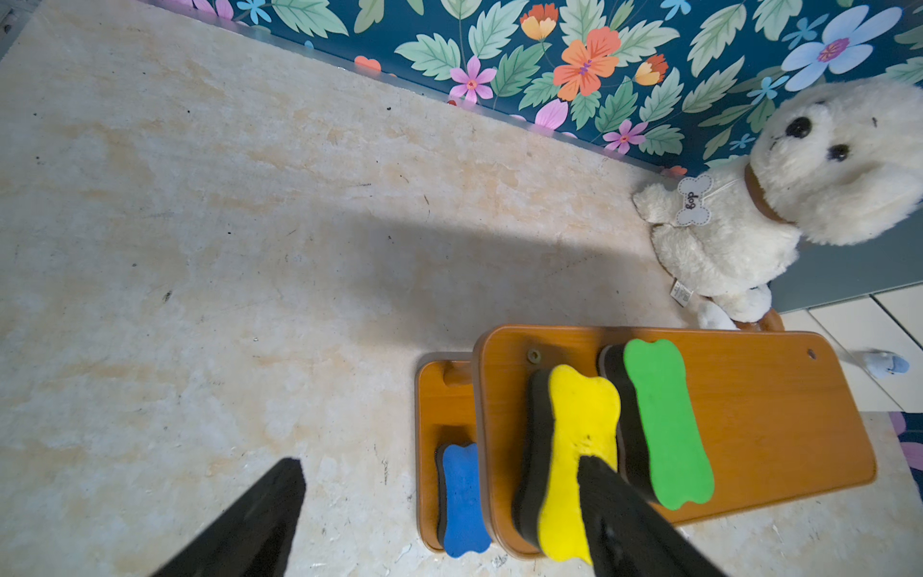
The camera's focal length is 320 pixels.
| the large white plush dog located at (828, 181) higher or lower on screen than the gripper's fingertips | Higher |
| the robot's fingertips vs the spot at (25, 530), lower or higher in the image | Higher |
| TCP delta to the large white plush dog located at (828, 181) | Right: 34 cm, then up: 4 cm, then forward: 23 cm |
